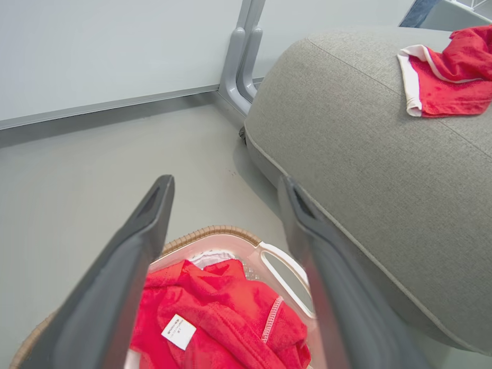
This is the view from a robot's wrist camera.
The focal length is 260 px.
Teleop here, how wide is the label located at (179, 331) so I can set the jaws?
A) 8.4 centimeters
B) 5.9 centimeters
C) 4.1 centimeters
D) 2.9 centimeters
D)
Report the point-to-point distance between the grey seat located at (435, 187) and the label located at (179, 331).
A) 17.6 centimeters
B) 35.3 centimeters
B)
